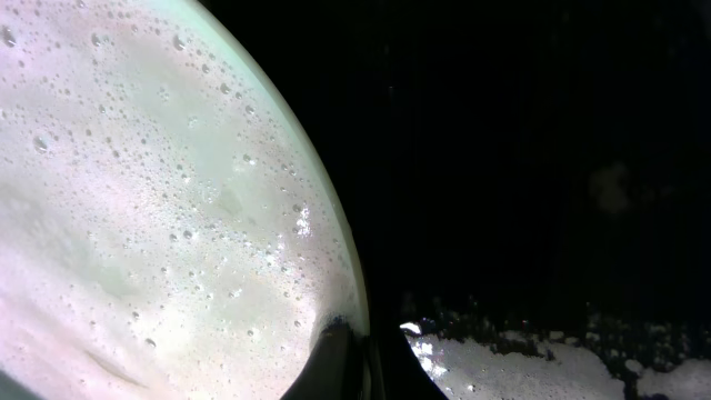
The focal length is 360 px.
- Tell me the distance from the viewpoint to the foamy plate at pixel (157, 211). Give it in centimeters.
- 10.1cm
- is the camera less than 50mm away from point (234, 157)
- No
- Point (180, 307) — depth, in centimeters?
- 11.0cm
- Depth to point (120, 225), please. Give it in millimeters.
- 106mm
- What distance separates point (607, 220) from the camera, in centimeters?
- 7.9cm
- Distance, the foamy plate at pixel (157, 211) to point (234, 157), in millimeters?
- 32mm
